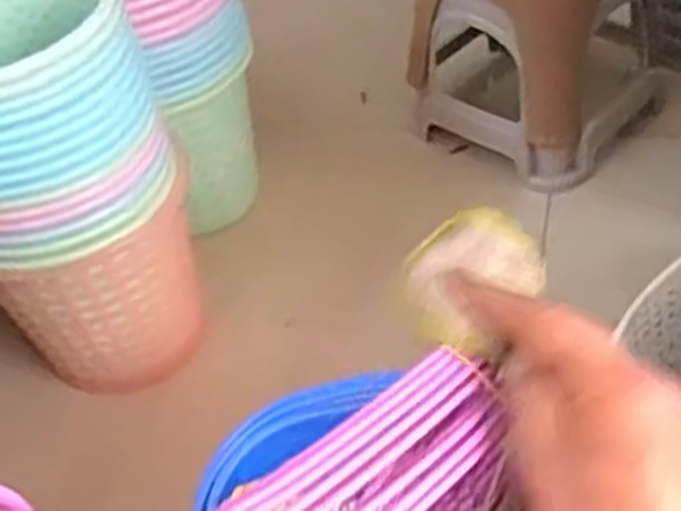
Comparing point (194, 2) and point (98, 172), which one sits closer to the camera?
point (98, 172)

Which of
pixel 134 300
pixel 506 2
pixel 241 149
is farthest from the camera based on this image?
pixel 241 149

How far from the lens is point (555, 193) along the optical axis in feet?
4.54

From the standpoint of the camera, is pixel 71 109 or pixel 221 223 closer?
pixel 71 109

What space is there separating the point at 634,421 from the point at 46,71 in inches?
32.69

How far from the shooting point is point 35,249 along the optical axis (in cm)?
105.3

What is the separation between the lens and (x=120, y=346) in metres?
1.17

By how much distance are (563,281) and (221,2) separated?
1.761 ft

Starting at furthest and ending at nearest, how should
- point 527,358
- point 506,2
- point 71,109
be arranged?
point 506,2
point 71,109
point 527,358

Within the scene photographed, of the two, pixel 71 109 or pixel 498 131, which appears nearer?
pixel 71 109

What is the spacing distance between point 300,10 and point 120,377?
3.179ft

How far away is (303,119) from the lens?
2.01m

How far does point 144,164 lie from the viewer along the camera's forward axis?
1.09m

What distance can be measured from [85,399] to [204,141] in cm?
36.8

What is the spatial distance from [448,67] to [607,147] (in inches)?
12.47

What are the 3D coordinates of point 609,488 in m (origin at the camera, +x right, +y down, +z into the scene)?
(0.083, 0.072, 0.296)

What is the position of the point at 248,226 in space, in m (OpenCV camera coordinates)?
(-0.131, -0.041, 1.462)

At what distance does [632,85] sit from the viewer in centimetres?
142.5

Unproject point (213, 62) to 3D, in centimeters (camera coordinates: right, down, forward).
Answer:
(-15.1, -23.3, 124.9)

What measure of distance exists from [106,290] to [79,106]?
0.658 ft

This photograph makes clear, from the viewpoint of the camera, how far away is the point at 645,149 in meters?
1.43

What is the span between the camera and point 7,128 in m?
1.00

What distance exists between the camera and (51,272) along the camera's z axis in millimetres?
1070
